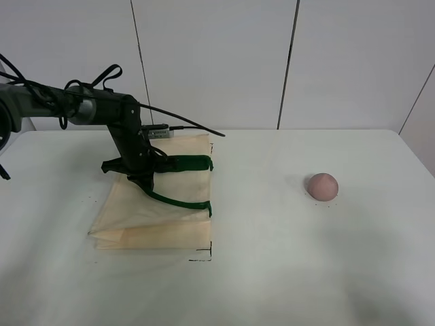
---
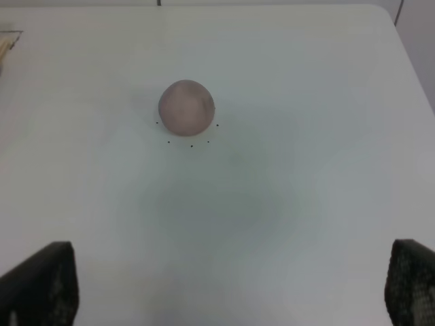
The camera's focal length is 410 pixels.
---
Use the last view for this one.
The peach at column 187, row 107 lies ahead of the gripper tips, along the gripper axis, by 348 mm.
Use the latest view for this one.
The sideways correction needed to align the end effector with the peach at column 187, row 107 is 35 mm to the left.
